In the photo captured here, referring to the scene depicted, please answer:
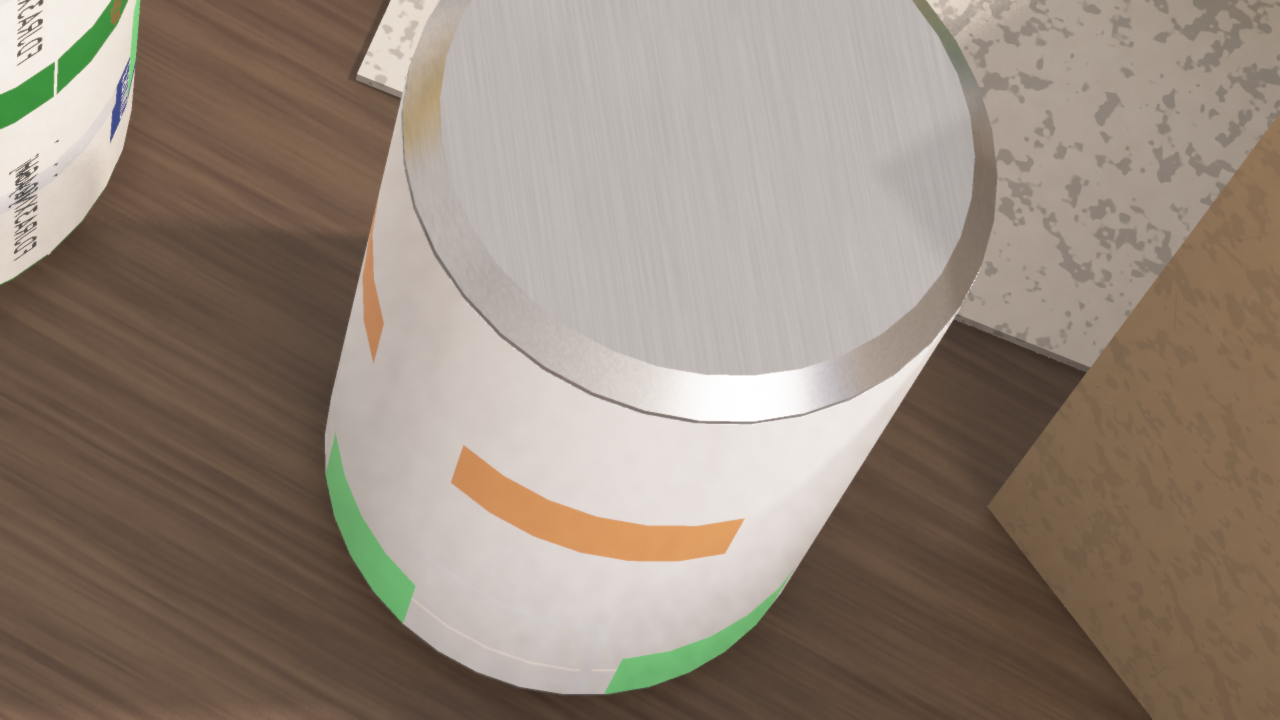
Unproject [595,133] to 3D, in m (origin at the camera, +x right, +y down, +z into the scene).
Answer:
(-0.005, -0.027, 0.391)

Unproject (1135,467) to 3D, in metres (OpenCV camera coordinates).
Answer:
(0.070, 0.015, 0.457)

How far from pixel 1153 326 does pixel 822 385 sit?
6.9cm

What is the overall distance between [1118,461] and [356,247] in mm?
123

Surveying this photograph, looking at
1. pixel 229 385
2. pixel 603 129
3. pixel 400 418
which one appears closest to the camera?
pixel 603 129

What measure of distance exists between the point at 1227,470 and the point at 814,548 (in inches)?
3.10

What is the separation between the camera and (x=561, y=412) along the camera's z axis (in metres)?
0.389

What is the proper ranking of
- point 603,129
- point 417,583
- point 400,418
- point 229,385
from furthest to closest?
point 229,385 → point 417,583 → point 400,418 → point 603,129

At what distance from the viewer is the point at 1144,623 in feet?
1.568

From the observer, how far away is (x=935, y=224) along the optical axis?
15.51 inches

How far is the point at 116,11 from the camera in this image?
44.4 centimetres

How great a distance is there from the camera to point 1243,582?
449 millimetres

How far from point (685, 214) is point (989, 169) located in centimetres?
4.0

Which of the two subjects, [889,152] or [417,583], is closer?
[889,152]

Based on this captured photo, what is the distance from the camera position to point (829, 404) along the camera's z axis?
0.386 m

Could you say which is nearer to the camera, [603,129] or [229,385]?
[603,129]

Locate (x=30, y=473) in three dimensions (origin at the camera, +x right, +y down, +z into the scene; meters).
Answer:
(-0.089, 0.017, 0.477)

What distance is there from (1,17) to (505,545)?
9.4cm

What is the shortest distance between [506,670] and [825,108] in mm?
111

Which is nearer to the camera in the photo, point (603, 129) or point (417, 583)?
point (603, 129)

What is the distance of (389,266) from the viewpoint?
408mm

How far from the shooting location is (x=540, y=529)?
420mm

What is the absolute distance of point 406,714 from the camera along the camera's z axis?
47.2cm
